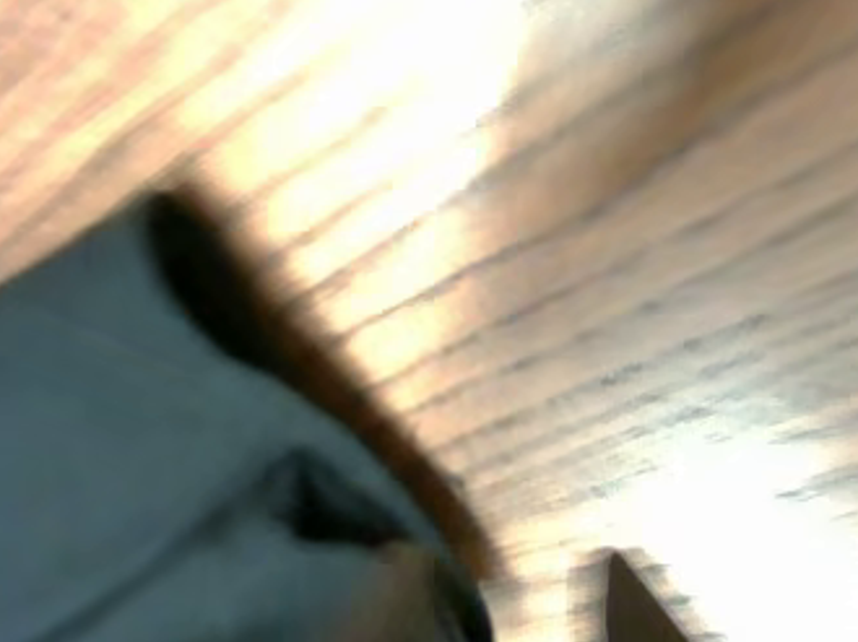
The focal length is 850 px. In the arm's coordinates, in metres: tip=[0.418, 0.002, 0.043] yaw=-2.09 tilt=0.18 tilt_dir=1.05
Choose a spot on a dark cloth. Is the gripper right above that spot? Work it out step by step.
Dark cloth: at (58, 544)
Where the gripper would land: (567, 358)
Gap right in the picture ≈ -0.104 m
Gap up in the picture ≈ -0.054 m
Picture right, in the arm's axes = (cos(yaw), sin(yaw)) = (cos(-2.09), sin(-2.09)) = (-0.496, -0.868)
Picture up, in the arm's axes = (-sin(yaw), cos(yaw)) = (0.868, -0.496)
Move = gap right × picture right + gap up × picture up = -0.104 × (-0.496, -0.868) + (-0.054) × (0.868, -0.496) = (0.005, 0.117) m
Goal = tip + move = (0.418, 0.002) + (0.005, 0.117) = (0.423, 0.119) m
Length of the move = √(0.005² + 0.117²) = 0.117 m
Lined up (within 0.02 m)? 0.117 ≥ 0.02, so no
